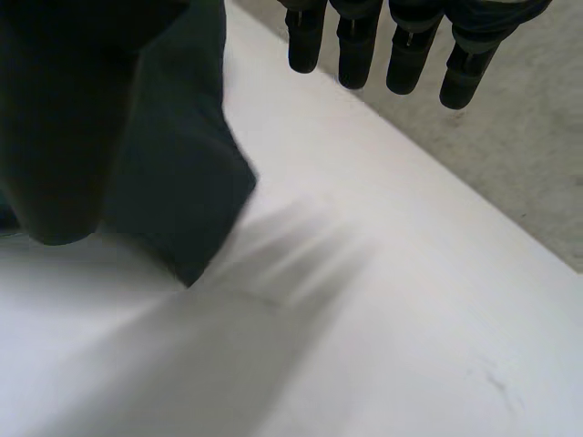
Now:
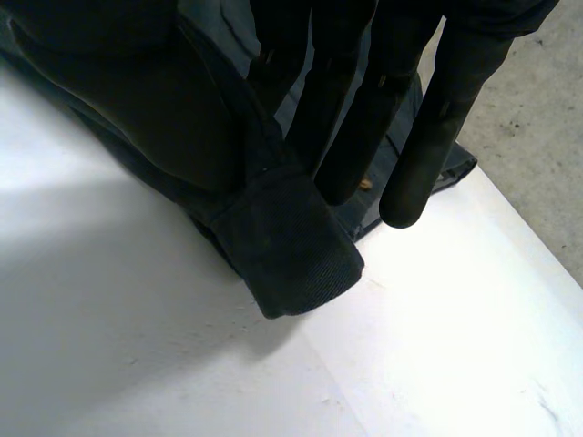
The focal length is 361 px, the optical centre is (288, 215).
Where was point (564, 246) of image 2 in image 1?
[524, 215]
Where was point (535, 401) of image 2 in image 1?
[481, 379]
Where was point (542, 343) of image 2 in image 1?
[493, 322]
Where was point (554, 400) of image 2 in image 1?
[502, 371]
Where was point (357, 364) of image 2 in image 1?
[310, 394]
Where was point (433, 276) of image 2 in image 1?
[379, 296]
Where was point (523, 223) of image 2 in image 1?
[483, 203]
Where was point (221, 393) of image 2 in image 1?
out of view
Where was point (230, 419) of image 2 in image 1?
out of view
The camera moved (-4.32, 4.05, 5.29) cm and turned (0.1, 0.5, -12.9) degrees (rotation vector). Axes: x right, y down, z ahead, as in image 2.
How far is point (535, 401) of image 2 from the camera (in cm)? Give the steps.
Same point in image 1: (481, 379)
Lens distortion: small
Corrected for the turn = (481, 379) rotated by (-0.1, -0.5, 12.9) degrees = (436, 418)
Disparity in x = 436 − 535 = -99 px
Pixels from centre = 436 − 288 = 148 px
Depth = (focal length × move right − pixels from centre × move ahead) ÷ disparity = (361 × (-4.32) − 148 × 5.29) ÷ (-99) = (-1559.52 − 782.92) ÷ (-99) = -2342.44 ÷ (-99) = 23.7 cm
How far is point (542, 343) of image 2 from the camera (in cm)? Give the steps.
Same point in image 1: (493, 322)
Lens distortion: small
Corrected for the turn = (493, 322) rotated by (-0.1, -0.5, 12.9) degrees = (460, 365)
Disparity in x = 460 − 542 = -82 px
Pixels from centre = 460 − 288 = 172 px
Depth = (focal length × move right − pixels from centre × move ahead) ÷ disparity = (361 × (-4.32) − 172 × 5.29) ÷ (-82) = (-1559.52 − 909.88) ÷ (-82) = -2469.4 ÷ (-82) = 30.1 cm
